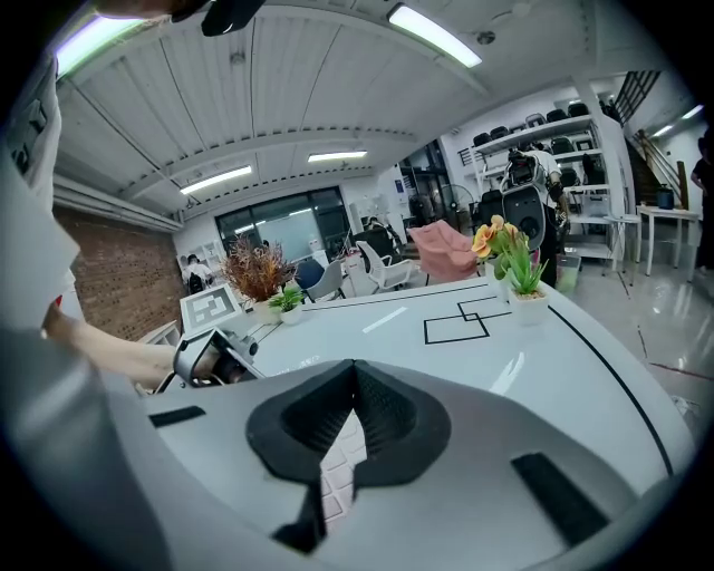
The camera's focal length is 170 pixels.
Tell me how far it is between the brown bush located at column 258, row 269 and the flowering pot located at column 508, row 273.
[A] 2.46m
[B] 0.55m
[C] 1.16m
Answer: [B]
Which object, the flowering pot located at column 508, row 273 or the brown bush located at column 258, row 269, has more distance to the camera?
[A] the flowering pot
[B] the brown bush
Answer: [B]
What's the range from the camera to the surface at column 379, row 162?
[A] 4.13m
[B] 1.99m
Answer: [A]
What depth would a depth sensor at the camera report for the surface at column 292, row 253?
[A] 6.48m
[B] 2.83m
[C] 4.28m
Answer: [C]
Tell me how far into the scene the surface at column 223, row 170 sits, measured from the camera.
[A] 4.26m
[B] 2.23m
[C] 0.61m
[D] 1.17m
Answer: [B]
